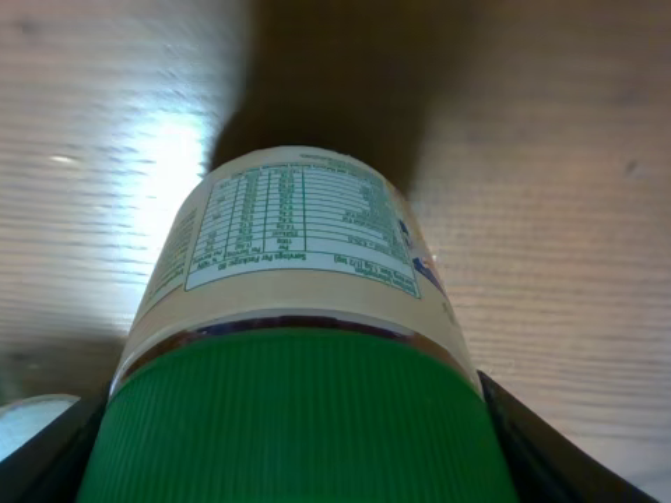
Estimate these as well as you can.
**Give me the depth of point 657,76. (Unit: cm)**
Approximately 12.3 centimetres.

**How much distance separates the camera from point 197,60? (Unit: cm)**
Depth: 11.2 centimetres.

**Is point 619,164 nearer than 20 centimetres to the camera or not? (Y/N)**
Y

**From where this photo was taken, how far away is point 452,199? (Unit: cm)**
The depth is 13.9 centimetres.

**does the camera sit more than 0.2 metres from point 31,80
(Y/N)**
N

